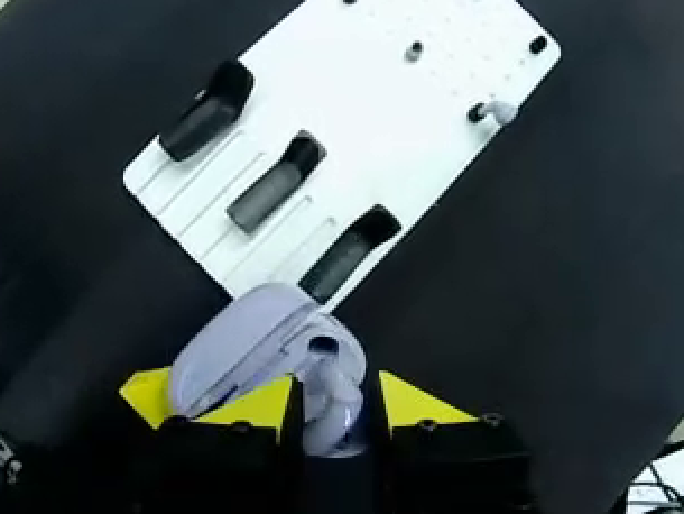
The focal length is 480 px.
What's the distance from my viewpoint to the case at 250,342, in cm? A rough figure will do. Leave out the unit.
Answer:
12
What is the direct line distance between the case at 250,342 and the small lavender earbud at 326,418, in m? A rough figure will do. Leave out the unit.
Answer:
0.03
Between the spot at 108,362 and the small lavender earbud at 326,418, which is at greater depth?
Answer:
spot at 108,362
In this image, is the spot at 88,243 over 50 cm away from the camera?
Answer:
No
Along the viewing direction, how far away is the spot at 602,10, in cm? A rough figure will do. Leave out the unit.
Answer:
32
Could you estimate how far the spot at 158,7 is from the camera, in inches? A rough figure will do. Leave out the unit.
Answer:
11
